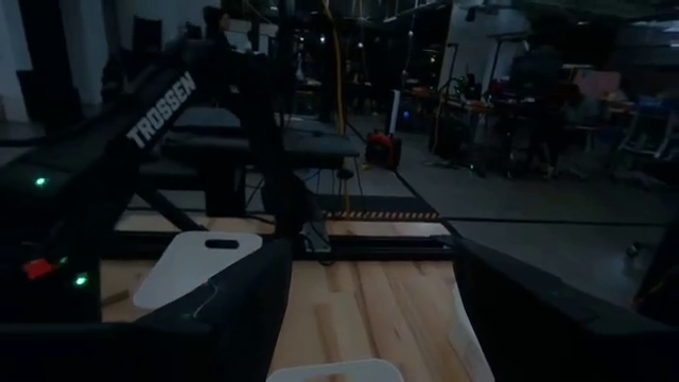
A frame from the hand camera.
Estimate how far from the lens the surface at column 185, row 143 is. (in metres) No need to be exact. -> 0.90 m
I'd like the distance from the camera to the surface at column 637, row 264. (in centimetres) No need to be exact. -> 262 cm
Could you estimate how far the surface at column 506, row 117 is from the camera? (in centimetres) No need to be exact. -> 458 cm
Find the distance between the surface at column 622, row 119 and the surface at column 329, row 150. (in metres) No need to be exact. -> 5.15 m
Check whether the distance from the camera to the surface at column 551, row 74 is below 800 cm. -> Yes
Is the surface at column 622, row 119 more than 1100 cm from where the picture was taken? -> No
